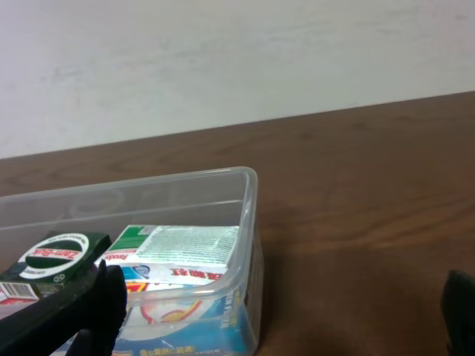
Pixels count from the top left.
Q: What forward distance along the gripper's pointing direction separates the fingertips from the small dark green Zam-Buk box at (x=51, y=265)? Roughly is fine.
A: around 0.14 m
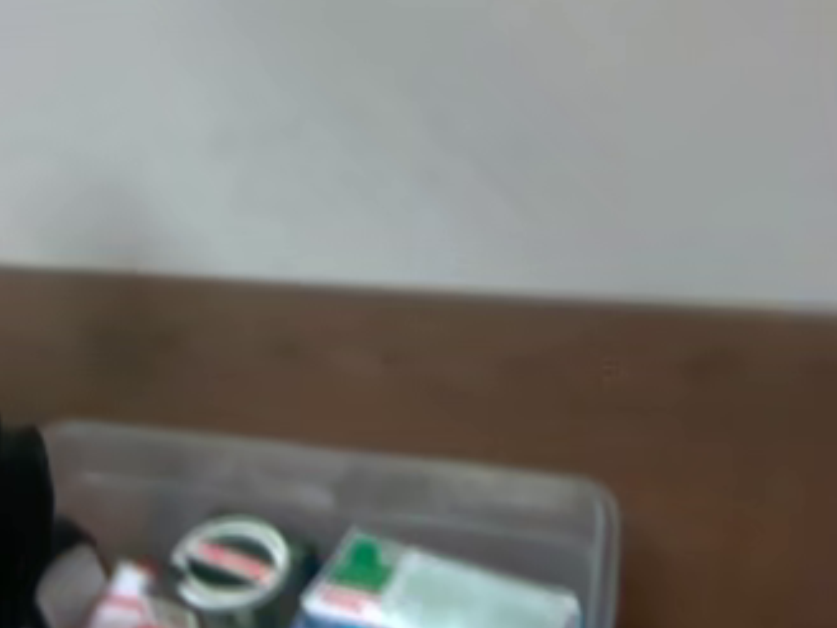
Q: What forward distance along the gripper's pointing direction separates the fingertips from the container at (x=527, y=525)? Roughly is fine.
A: around 0.23 m
